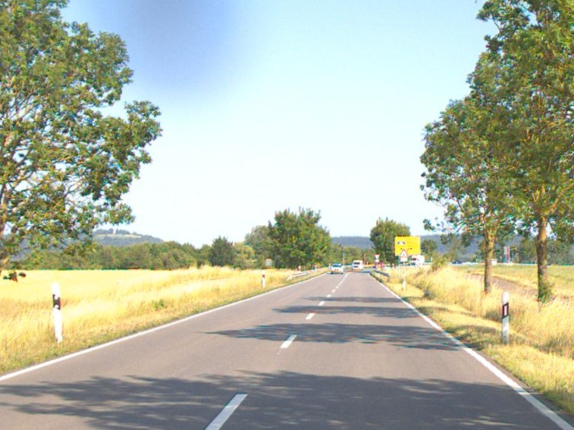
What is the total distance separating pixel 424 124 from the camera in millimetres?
35070

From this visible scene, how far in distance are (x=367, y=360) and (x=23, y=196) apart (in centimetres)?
1018

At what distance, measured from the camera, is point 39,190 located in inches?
1010

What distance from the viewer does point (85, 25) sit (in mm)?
29228

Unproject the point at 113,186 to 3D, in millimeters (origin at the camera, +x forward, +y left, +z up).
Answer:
(30748, 4255, 658)

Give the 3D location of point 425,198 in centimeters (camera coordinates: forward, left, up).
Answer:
(4962, -563, 65)

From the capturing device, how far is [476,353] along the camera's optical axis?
67.8 ft

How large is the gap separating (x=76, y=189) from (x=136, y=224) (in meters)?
2.37

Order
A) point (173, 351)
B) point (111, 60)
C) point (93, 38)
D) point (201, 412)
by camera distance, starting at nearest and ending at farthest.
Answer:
point (201, 412)
point (173, 351)
point (111, 60)
point (93, 38)

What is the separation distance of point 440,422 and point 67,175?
18.0m

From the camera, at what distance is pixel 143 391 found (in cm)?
1479

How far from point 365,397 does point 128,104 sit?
53.9 feet

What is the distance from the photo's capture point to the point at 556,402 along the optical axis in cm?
1347

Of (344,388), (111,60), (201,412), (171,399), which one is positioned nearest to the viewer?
(201,412)

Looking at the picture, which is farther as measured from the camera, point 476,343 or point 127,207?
point 127,207

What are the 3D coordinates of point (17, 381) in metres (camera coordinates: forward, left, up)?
(16.13, 3.48, -2.07)

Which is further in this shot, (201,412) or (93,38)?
(93,38)

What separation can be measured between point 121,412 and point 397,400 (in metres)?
3.15

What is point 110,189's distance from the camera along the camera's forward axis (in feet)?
93.1

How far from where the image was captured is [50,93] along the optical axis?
29605 mm

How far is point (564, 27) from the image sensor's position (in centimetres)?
2049

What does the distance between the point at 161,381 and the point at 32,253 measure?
34.9ft
